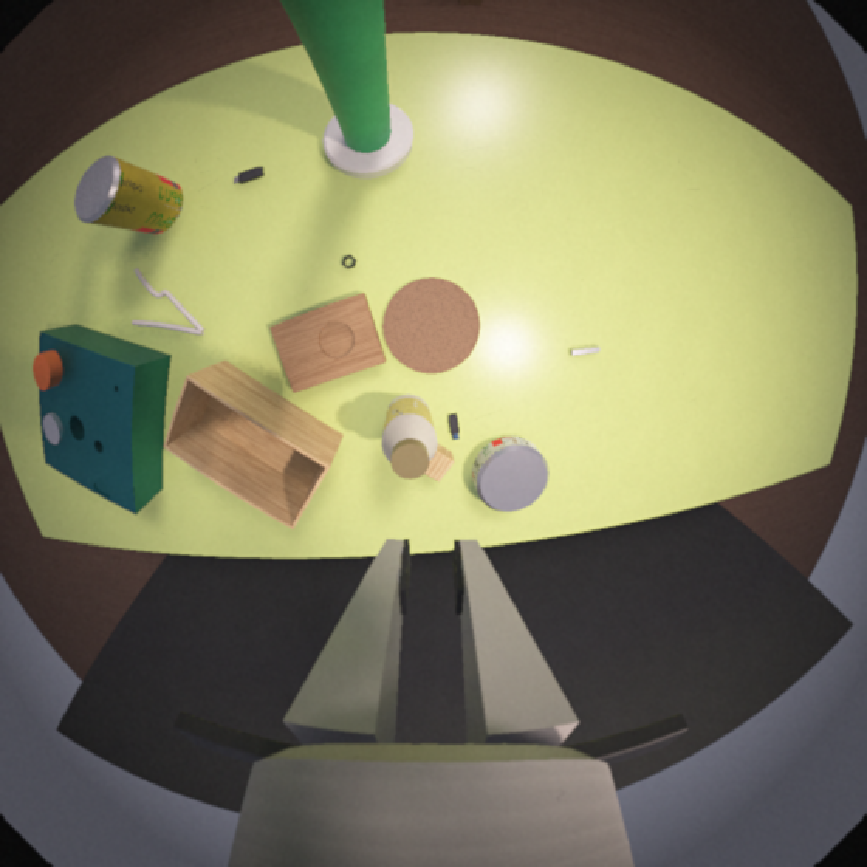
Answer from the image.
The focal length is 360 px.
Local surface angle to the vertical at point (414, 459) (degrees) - 90 degrees
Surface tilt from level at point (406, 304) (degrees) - 0 degrees
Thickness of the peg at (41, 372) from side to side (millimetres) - 44 mm
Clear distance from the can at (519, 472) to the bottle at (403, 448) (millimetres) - 66 mm
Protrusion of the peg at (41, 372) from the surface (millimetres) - 22 mm
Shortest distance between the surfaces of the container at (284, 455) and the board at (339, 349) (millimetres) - 17 mm
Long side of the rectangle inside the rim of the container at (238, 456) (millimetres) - 155 mm
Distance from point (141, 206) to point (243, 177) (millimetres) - 112 mm
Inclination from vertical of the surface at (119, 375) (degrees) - 90 degrees
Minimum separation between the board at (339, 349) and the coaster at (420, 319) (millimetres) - 5 mm
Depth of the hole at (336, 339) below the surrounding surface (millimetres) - 5 mm
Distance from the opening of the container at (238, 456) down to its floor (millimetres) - 78 mm
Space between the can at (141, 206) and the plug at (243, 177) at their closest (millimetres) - 66 mm
